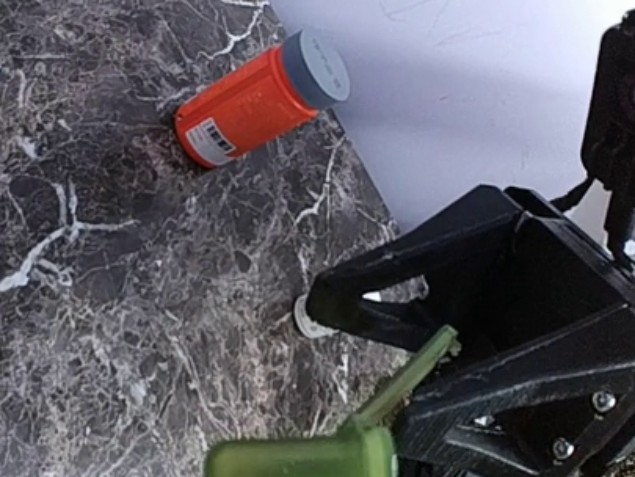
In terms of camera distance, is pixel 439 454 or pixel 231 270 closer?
pixel 439 454

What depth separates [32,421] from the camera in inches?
7.89

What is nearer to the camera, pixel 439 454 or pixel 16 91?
pixel 439 454

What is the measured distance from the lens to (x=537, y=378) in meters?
0.123

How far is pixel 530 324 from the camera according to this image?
176 mm

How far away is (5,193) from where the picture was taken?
0.225 m

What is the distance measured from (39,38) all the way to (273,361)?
0.256 meters

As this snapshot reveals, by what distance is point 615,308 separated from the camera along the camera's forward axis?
140mm

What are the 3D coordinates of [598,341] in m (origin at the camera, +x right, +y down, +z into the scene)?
(0.076, 0.028, 0.130)

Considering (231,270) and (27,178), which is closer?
(27,178)

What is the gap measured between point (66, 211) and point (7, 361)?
0.284 feet

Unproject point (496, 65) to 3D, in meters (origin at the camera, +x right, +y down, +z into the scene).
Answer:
(0.213, -0.204, 0.592)

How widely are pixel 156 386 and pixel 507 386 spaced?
7.88 inches

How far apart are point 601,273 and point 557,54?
1.651 feet

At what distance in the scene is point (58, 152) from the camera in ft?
0.853

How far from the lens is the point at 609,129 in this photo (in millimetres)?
143

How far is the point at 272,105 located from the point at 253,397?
182mm

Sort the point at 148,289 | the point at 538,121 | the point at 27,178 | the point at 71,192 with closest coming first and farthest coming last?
the point at 27,178 → the point at 71,192 → the point at 148,289 → the point at 538,121

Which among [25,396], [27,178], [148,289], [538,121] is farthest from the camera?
[538,121]

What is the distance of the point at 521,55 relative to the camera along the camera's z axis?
578 mm

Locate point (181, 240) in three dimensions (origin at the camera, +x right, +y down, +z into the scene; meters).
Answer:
(-0.083, 0.001, 0.322)

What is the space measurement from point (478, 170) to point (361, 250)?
23.0 centimetres

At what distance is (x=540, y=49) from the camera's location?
56.7 cm
